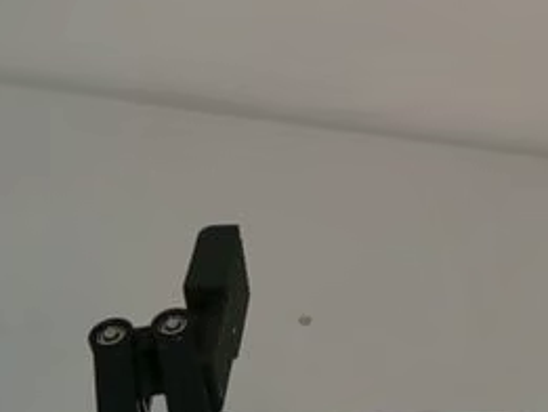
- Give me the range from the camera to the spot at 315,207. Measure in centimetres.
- The depth is 39.2 cm.
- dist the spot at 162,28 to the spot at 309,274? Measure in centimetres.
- Best guess: 18.7 cm.
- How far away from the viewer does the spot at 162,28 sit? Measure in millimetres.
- 467 mm or so.
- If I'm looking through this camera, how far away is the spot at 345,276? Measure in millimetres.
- Somewhere near 352 mm.
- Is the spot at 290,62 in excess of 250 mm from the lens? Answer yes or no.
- Yes.
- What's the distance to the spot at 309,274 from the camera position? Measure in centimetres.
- 35.6 cm or so.
